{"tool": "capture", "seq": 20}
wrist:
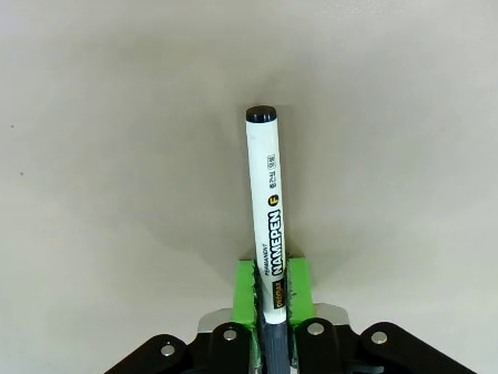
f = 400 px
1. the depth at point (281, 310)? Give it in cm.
14.3
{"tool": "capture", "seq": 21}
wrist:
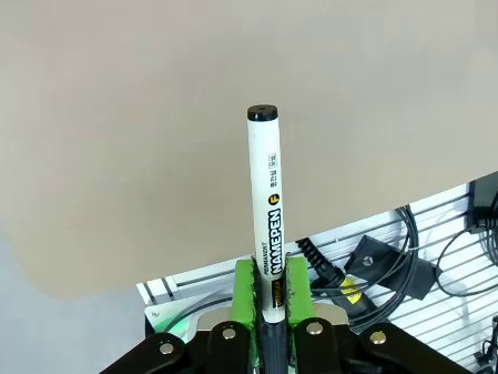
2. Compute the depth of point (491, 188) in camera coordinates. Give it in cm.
52.2
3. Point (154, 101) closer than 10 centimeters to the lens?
Nope
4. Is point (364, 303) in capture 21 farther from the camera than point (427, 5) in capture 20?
Yep
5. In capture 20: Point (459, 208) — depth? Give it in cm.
14.7
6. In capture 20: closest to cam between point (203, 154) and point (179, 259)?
point (203, 154)
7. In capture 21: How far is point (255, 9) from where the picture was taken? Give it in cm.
31.9
